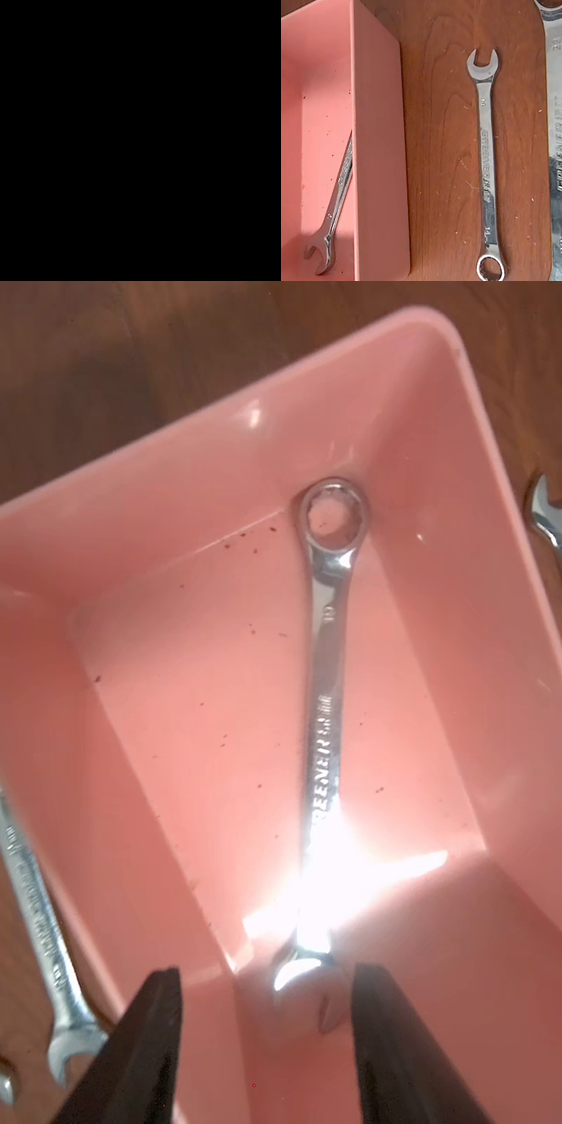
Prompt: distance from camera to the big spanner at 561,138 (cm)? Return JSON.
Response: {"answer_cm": 26.5}

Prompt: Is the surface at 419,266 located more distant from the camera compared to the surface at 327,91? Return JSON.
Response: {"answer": false}

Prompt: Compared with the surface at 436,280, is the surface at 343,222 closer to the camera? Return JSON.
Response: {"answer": false}

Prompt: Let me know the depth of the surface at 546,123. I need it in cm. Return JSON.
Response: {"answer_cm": 27.7}

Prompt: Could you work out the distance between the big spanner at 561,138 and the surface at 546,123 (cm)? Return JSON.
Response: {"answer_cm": 1.7}

